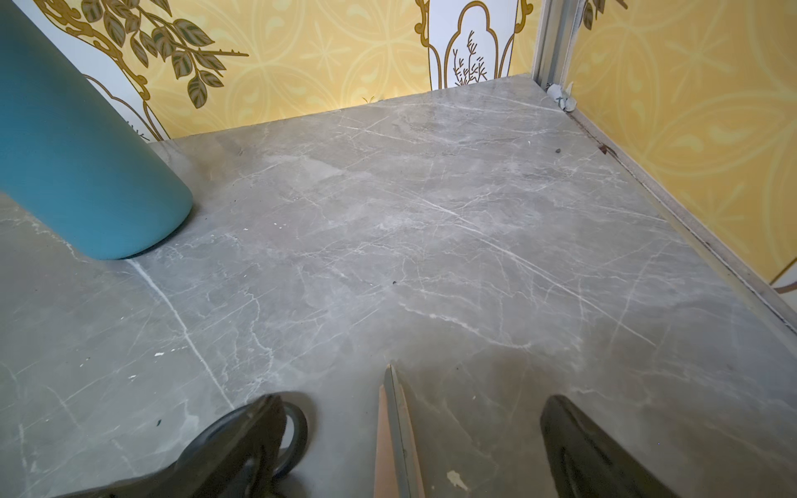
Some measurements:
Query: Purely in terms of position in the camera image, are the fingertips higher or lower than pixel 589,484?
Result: higher
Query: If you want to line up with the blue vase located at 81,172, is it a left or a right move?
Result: left
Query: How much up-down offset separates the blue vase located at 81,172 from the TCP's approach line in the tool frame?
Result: 4.2 cm up
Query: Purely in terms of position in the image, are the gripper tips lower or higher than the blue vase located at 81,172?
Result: lower
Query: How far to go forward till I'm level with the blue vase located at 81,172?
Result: approx. 15.1 cm
